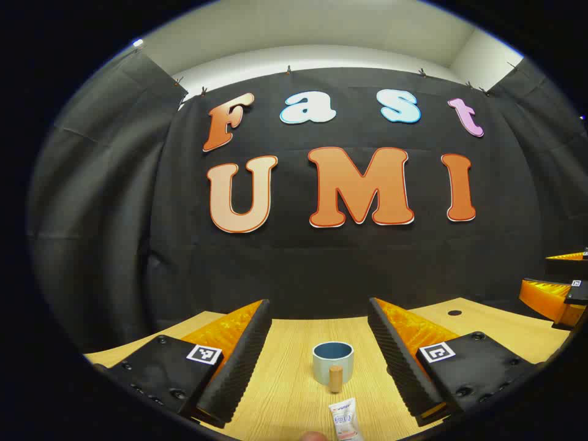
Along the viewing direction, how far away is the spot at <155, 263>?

733 mm

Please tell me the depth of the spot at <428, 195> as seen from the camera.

589 mm

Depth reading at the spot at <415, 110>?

616 mm

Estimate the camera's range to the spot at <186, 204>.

732 mm

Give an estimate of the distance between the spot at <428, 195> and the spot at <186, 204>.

951 mm

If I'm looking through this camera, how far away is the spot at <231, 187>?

707 mm

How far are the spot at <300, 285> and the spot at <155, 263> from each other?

687 mm

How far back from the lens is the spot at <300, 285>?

649 mm

